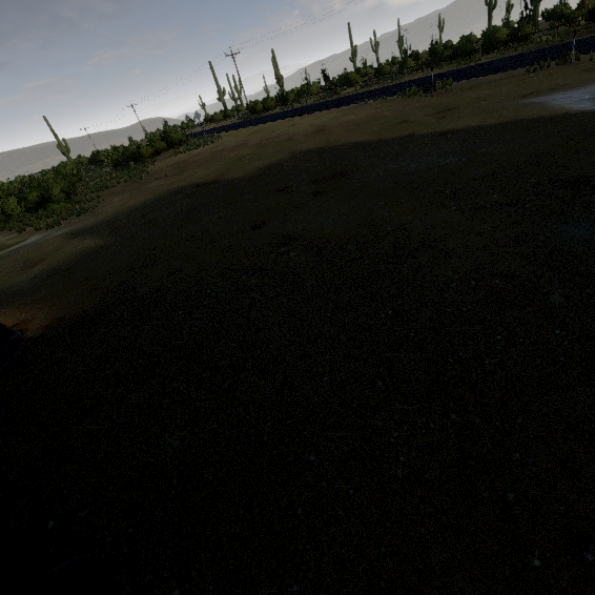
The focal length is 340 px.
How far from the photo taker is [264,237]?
7209mm

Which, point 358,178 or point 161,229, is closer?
point 358,178

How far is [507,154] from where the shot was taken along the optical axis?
701 cm

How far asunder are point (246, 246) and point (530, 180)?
5403mm

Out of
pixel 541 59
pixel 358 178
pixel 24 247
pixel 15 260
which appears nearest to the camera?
pixel 358 178

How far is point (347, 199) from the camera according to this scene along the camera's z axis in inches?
301

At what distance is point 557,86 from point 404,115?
5.66m

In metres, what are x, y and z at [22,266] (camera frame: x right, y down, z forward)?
(-8.97, -1.03, 11.42)

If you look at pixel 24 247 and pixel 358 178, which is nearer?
pixel 358 178

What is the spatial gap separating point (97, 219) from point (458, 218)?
15184 mm

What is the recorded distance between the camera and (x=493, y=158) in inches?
278

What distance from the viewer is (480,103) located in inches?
481

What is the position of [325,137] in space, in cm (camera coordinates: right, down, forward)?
(134, -768, 1588)

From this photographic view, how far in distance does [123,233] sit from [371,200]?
27.2 feet

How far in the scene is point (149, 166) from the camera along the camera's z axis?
28488mm

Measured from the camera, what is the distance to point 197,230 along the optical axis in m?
9.02

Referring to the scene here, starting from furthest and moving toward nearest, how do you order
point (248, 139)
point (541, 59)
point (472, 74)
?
point (248, 139) → point (472, 74) → point (541, 59)

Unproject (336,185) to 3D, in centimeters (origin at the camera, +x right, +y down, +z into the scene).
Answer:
(106, -301, 893)

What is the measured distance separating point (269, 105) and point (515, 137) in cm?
4427

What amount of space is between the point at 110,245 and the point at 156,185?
991 centimetres

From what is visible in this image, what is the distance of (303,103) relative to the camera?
40585mm

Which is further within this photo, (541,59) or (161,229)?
(541,59)

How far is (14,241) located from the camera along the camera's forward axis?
17050 millimetres
